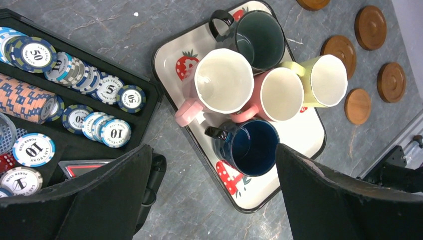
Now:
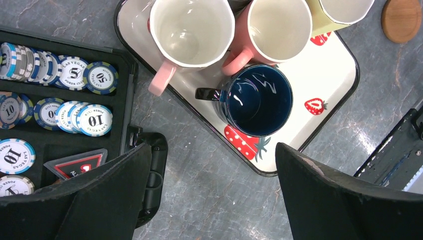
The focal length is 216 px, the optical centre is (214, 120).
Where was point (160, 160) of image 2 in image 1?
[157, 180]
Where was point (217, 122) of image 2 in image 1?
[212, 156]
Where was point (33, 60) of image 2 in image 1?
[83, 72]
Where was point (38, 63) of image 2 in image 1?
[86, 75]
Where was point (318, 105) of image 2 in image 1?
hidden
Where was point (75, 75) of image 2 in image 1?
[110, 91]
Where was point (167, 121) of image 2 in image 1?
[170, 147]
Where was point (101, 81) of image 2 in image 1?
[130, 101]
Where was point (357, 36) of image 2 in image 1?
[327, 111]
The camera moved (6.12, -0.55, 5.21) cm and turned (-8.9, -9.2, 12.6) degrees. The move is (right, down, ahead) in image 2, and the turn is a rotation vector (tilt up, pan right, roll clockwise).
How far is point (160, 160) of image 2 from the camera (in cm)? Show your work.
Match in image 1: (157, 180)
Lens distortion: small
Without the rotation = (157, 180) rotated by (8.9, 9.2, -12.6) degrees = (204, 151)
Disparity in x = 204 - 160 = 44 px
Pixels from centre = 204 - 214 = -10 px
Depth = (focal length * move right - pixels from centre * move ahead) / disparity = (216 * 6.12 - (-10) * 5.21) / 44 = (1321.92 - (-52.1)) / 44 = 1374.02 / 44 = 31.2 cm
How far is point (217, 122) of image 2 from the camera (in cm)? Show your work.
Match in image 1: (212, 156)
Lens distortion: small
Without the rotation = (212, 156) rotated by (8.9, 9.2, -12.6) degrees = (251, 118)
Disparity in x = 251 - 217 = 34 px
Pixels from centre = 251 - 214 = 37 px
Depth = (focal length * move right - pixels from centre * move ahead) / disparity = (216 * 6.12 - 37 * 5.21) / 34 = (1321.92 - 192.77) / 34 = 1129.15 / 34 = 33.2 cm
